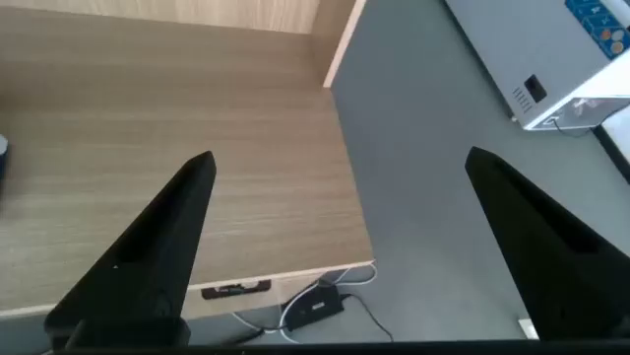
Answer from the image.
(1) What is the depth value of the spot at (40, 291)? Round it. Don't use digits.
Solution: Thirty-five centimetres
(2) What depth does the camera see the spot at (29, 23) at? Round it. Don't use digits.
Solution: Forty-nine centimetres
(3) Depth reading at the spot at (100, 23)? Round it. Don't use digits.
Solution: Fifty-two centimetres
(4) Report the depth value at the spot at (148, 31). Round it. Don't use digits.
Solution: Fifty-four centimetres
